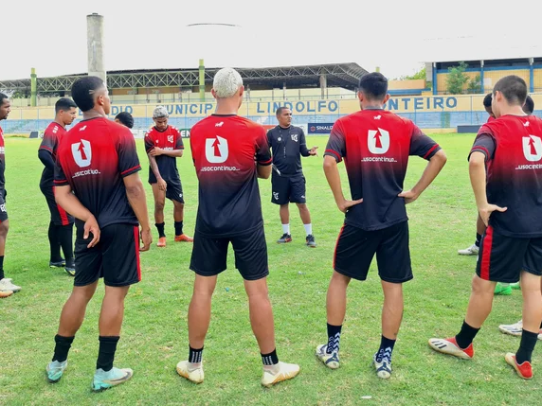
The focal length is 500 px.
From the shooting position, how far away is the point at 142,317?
17.2ft

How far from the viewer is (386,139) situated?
398 cm

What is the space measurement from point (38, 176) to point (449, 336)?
17.0 m

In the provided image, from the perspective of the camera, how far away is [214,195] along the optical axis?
3.90m

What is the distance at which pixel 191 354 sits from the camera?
4.03 metres

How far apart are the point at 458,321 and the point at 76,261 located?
370 cm

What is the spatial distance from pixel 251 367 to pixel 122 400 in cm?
105

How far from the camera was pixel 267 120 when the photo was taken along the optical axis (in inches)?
1940

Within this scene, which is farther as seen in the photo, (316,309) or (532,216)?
(316,309)

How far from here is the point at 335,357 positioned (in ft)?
13.7

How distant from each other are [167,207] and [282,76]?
52.4 metres

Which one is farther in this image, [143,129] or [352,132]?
[143,129]

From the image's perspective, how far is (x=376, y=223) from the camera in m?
4.03

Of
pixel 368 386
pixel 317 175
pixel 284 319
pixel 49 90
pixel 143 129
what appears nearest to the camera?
pixel 368 386

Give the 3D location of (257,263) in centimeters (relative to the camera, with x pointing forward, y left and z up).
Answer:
(397, 11, -48)

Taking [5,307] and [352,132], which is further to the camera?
[5,307]

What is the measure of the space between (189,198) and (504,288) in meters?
9.00

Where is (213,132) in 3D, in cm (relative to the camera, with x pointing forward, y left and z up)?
(385, 44, 54)

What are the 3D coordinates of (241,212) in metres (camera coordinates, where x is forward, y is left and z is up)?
(3.91, 0.23, -0.07)

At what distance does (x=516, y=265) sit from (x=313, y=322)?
199cm

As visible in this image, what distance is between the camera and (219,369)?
4.13 m

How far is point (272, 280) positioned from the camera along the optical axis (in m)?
6.44

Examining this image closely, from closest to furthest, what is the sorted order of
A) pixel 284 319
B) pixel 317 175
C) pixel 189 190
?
1. pixel 284 319
2. pixel 189 190
3. pixel 317 175
